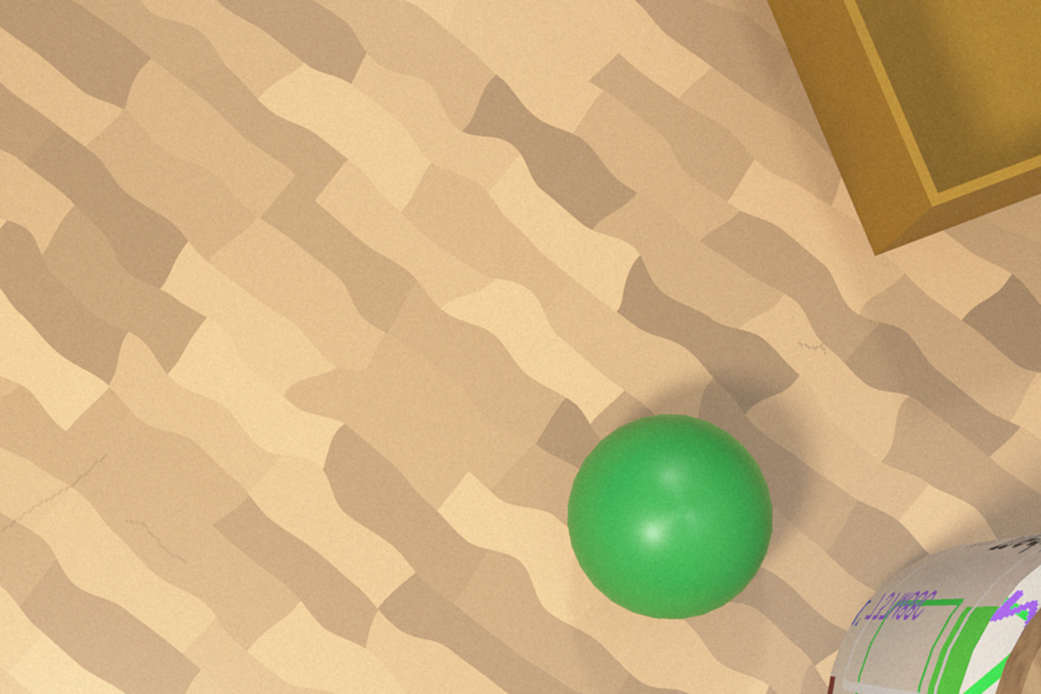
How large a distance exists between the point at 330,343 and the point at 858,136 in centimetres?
11.6

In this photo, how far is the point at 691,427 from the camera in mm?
319

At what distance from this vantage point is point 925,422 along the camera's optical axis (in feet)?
1.16

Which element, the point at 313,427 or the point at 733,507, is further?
the point at 313,427

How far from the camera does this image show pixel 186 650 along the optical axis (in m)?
0.34

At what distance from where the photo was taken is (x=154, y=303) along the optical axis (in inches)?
13.79

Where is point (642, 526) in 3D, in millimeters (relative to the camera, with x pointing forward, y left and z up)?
(308, -22, -33)

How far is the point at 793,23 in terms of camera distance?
0.35m

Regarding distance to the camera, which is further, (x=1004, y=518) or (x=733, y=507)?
(x=1004, y=518)

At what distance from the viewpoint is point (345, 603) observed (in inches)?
13.46

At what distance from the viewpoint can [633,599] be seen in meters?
0.32

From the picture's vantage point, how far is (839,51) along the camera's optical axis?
1.091 feet

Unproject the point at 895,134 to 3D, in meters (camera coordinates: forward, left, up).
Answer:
(0.319, -0.071, 0.040)

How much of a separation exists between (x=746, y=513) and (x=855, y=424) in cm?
5.0

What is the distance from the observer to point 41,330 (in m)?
0.35

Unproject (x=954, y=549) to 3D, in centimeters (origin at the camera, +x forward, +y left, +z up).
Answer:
(33.1, -8.5, -4.0)

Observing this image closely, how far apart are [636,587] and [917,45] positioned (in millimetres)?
136

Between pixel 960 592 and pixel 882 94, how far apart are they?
0.10 metres

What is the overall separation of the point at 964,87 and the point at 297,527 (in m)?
0.17
